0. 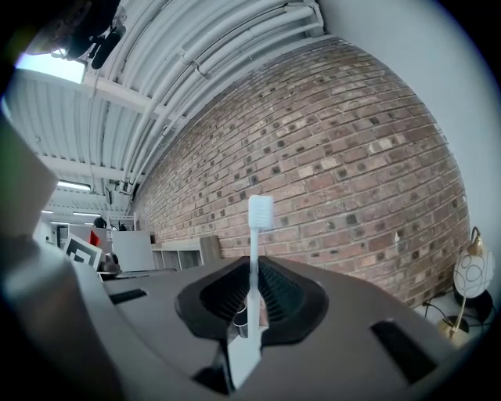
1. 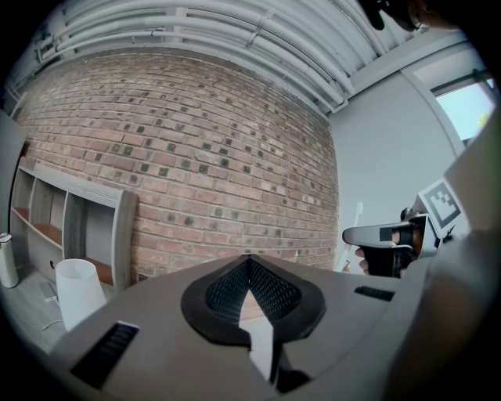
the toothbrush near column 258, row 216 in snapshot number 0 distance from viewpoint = 10.3 centimetres.
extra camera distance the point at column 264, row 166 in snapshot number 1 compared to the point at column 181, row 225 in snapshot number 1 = 19.9 centimetres.
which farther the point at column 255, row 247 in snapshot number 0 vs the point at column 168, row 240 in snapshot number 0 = The point at column 168, row 240 in snapshot number 0.
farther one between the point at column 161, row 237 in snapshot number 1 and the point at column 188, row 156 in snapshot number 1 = The point at column 188, row 156 in snapshot number 1.
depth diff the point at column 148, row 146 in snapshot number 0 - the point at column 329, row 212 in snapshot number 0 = 75.0 centimetres.
